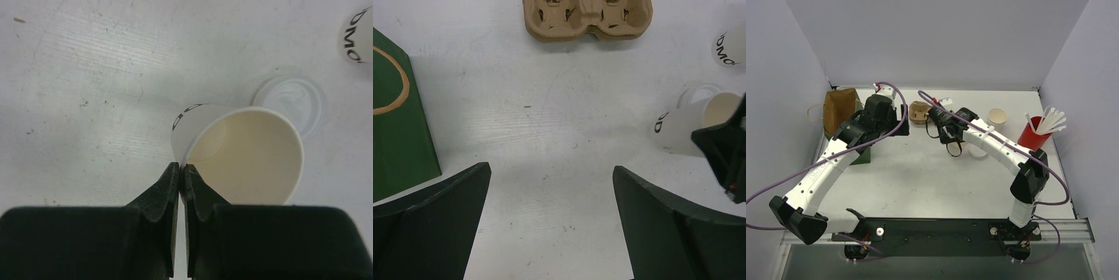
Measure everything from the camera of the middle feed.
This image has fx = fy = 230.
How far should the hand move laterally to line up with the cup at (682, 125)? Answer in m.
Right 0.163 metres.
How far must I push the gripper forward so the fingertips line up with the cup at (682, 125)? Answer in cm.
12.4 centimetres.
